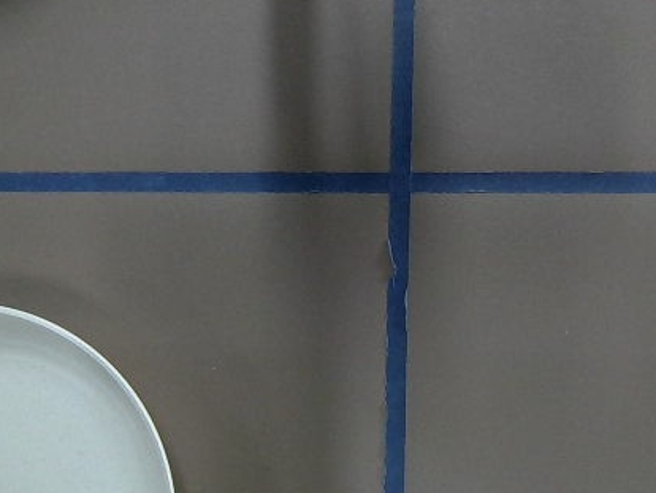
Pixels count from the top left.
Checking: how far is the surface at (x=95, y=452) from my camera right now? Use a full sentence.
The scene depth at the surface at (x=95, y=452) is 14.2 inches.

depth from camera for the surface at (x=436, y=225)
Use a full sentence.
From where the picture was taken, the surface at (x=436, y=225) is about 13.8 inches away.

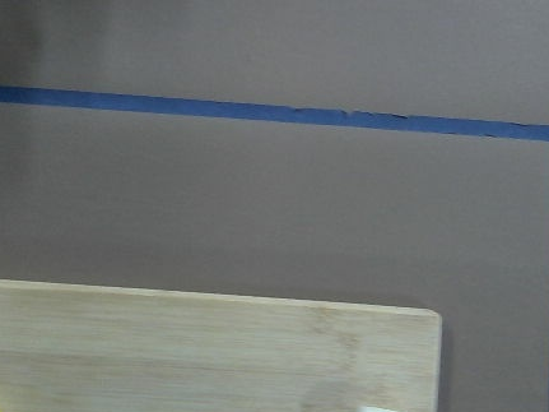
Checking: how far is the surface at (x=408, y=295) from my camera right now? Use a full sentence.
The scene depth at the surface at (x=408, y=295) is 13.7 inches.

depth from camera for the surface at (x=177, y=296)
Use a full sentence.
From where the picture was taken, the surface at (x=177, y=296) is about 13.0 inches away.

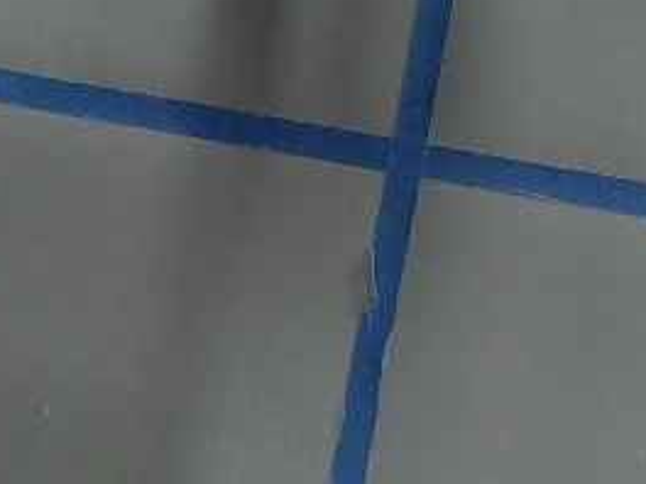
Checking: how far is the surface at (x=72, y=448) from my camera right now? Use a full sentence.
The scene depth at the surface at (x=72, y=448) is 13.0 inches.

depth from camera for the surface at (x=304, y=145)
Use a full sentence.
From where the picture was taken, the surface at (x=304, y=145) is about 12.9 inches away.

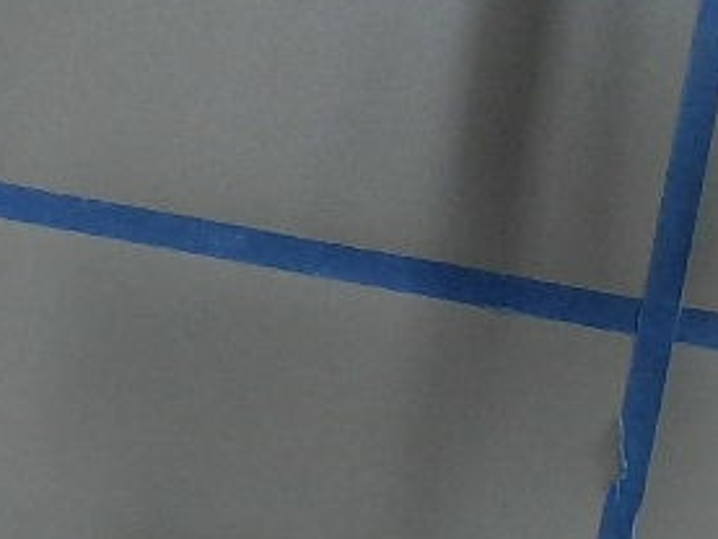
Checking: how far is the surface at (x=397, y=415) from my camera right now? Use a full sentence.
The scene depth at the surface at (x=397, y=415) is 12.9 inches.

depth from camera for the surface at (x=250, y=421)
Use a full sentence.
From where the picture was taken, the surface at (x=250, y=421) is about 13.1 inches away.

